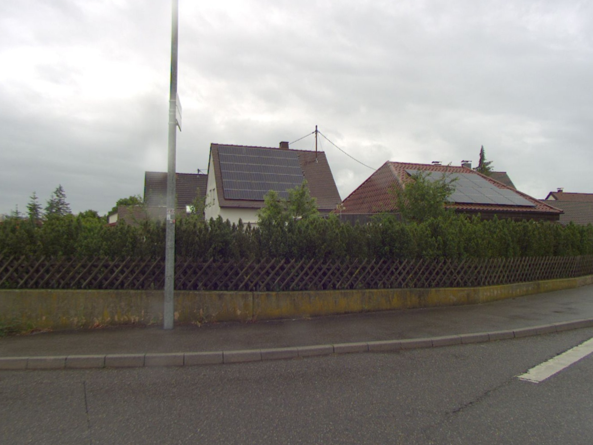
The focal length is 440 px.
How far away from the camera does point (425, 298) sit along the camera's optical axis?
910 centimetres

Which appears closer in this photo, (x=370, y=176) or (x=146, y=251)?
(x=146, y=251)

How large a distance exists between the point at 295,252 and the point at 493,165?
4312 cm

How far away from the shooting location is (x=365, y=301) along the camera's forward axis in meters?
8.53

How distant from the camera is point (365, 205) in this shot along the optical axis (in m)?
22.3

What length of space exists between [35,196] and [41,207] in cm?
111

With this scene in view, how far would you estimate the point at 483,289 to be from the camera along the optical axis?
966cm

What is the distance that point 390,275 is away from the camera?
8.91m

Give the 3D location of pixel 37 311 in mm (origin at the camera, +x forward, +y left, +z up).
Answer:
(7385, 4529, -1503)

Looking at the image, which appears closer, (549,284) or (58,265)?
(58,265)

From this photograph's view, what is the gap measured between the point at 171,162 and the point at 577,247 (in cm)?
1256

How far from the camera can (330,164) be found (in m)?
35.5

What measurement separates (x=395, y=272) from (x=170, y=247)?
14.8 ft

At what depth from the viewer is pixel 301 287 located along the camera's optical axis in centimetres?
814

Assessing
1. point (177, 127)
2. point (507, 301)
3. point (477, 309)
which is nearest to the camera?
point (177, 127)

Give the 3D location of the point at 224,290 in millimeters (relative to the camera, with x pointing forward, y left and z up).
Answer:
(7673, 1263, -1150)

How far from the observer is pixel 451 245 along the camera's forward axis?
31.4ft

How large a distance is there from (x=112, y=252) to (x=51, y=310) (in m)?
1.38

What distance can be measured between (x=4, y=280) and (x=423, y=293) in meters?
7.98

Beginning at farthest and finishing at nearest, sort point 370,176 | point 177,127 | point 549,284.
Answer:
1. point 370,176
2. point 549,284
3. point 177,127

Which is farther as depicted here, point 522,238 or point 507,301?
point 522,238

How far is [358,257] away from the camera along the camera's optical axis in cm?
880

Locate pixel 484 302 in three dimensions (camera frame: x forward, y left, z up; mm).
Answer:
(9606, -3912, -1613)
